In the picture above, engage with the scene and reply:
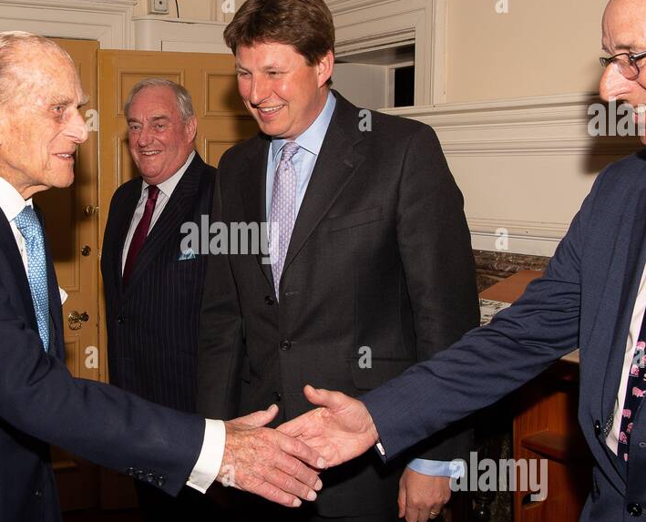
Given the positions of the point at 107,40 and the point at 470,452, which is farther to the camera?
the point at 107,40

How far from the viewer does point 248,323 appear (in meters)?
2.43

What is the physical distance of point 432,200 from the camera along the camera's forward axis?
229 cm

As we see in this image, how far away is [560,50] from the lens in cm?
347

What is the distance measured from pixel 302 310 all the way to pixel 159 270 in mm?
978

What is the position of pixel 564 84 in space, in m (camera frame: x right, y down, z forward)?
(0.87, -0.64, 3.45)

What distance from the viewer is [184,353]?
3.06 m

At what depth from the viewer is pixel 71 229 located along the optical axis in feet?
16.0

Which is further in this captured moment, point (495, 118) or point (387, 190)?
point (495, 118)

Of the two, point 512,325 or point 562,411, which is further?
point 562,411

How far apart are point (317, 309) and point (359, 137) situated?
0.46 metres

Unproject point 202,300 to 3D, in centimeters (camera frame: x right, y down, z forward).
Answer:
(-36, 12, 272)

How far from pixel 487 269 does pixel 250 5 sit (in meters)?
1.51

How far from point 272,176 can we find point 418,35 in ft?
6.02

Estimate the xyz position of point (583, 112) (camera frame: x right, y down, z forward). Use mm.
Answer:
(847, -485, 3122)

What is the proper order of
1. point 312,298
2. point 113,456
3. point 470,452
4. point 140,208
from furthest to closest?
point 140,208, point 470,452, point 312,298, point 113,456

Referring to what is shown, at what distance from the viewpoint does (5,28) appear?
4.72 metres

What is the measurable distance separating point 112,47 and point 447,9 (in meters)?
2.03

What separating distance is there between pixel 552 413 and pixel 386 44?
6.86 feet

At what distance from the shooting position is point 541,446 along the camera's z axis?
2751 millimetres

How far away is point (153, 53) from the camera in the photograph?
16.0 feet

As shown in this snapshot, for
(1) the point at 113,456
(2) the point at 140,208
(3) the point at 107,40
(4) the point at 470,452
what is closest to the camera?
(1) the point at 113,456

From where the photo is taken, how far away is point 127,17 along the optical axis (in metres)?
5.10
